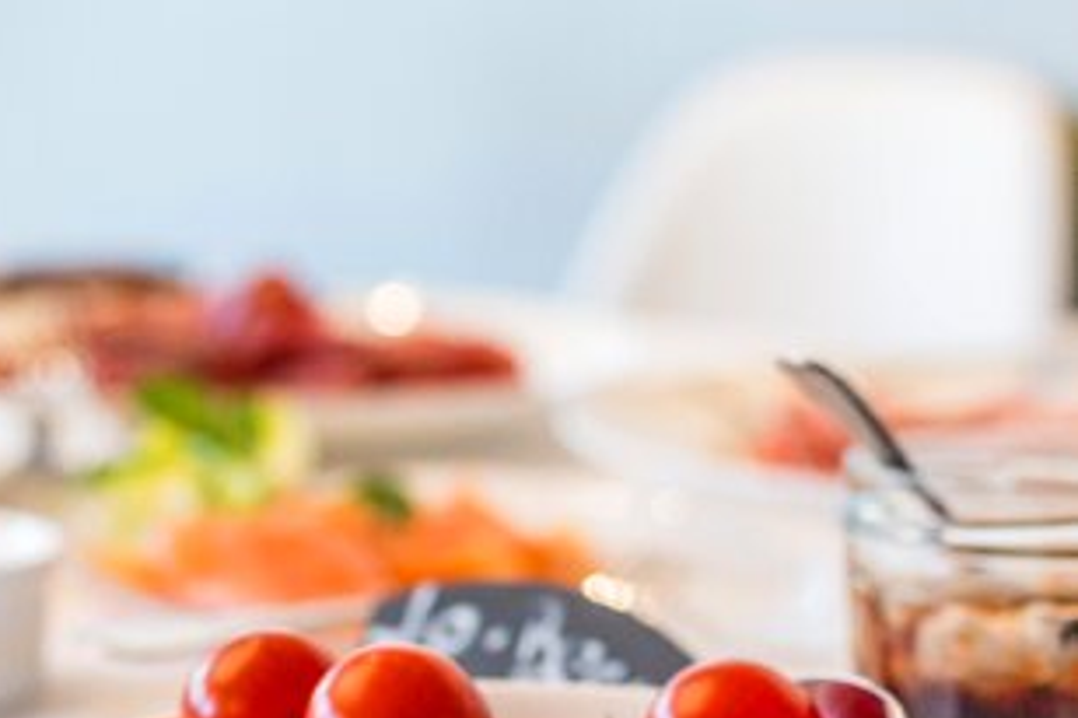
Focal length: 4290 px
(1) length the black chalkboard label please
I need it in cm. Don't use digits.
Solution: Seven centimetres.
(2) Which of these is closer to the viewer: the metal spoon in jar @ (862, 425) or the blurred platter of food @ (250, 344)?
Solution: The metal spoon in jar.
